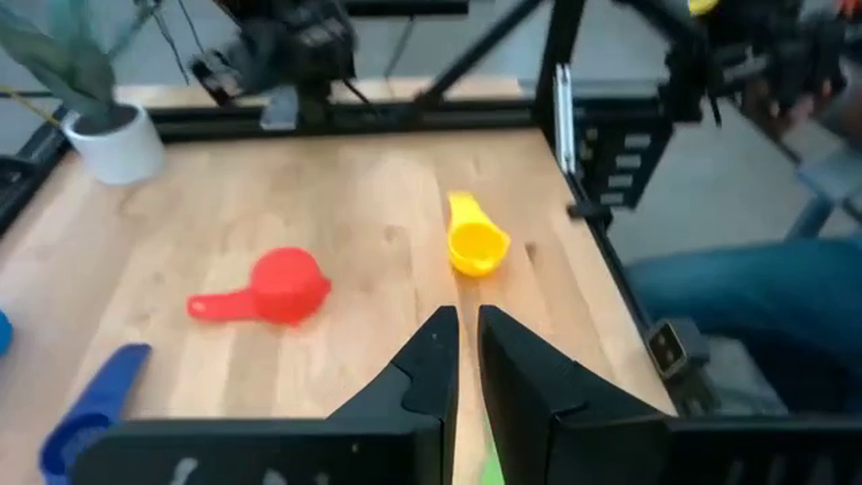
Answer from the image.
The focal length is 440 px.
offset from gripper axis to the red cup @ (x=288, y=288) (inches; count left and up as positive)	[6.2, -5.3]
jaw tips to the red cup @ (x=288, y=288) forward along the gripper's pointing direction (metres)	0.301
